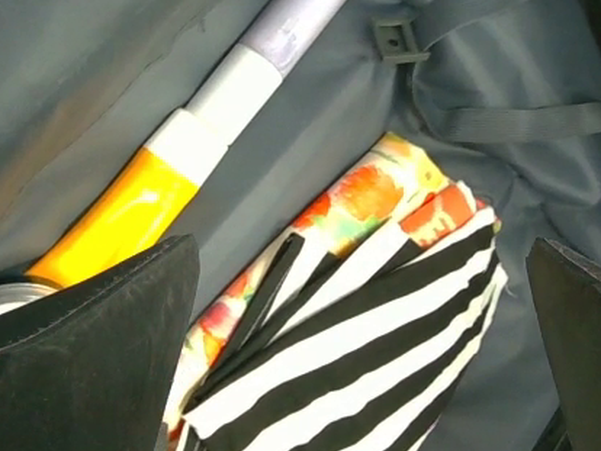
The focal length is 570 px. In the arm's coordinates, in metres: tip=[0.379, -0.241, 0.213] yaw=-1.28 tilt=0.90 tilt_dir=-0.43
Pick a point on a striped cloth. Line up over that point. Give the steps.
Striped cloth: at (298, 440)
Where the gripper would land: (141, 155)
Offset right in the image ≈ 0.061 m
Offset up in the image ≈ -0.171 m
Image right, in the arm's axes = (cos(yaw), sin(yaw)) = (cos(-1.28), sin(-1.28)) = (0.287, -0.958)
Image up, in the arm's axes = (-sin(yaw), cos(yaw)) = (0.958, 0.287)
Move = offset right * image right + offset up * image up = 0.061 * (0.287, -0.958) + (-0.171) * (0.958, 0.287) = (-0.146, -0.108) m
Target = tip + move = (0.379, -0.241) + (-0.146, -0.108) = (0.233, -0.349) m
Distance to move = sqrt((-0.146)^2 + (-0.108)^2) = 0.182 m
Lined up before moving (within 0.02 m)? 0.182 >= 0.02, so no
